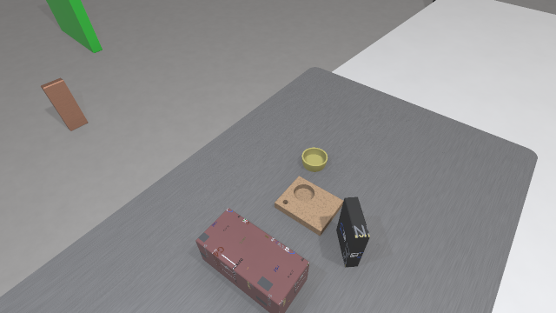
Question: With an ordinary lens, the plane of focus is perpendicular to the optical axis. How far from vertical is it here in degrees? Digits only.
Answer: 47

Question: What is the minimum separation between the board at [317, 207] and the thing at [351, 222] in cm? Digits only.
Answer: 1

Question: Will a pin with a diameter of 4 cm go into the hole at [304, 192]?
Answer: Nope

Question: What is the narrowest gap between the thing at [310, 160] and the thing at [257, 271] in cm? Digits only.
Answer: 13

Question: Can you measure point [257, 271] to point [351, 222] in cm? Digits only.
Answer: 11

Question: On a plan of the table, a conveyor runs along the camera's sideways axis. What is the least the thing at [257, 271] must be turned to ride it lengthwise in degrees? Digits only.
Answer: 36

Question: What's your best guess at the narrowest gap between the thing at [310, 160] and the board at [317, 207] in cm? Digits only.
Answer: 2

